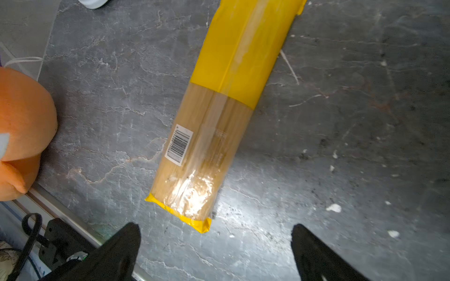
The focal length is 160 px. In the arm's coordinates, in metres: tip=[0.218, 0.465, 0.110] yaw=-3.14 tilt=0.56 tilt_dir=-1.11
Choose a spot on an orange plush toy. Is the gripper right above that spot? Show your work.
Orange plush toy: pixel (28, 125)
Going straight down, the gripper lands at: (236, 187)
Offset right in the picture ≈ -0.262 m
Offset up in the picture ≈ 0.073 m
Picture right, in the arm's axes = (cos(yaw), sin(yaw)) = (cos(-3.14), sin(-3.14)) = (-1.000, -0.002)
Picture up, in the arm's axes = (-sin(yaw), cos(yaw)) = (0.002, -1.000)
Move = offset right * picture right + offset up * picture up = -0.262 * (-1.000, -0.002) + 0.073 * (0.002, -1.000) = (0.262, -0.072) m
Target = tip + move = (0.218, 0.465) + (0.262, -0.072) = (0.480, 0.393) m
Length of the move = sqrt(0.262^2 + (-0.072)^2) = 0.272 m
Lined up (within 0.02 m)? 0.272 >= 0.02, so no
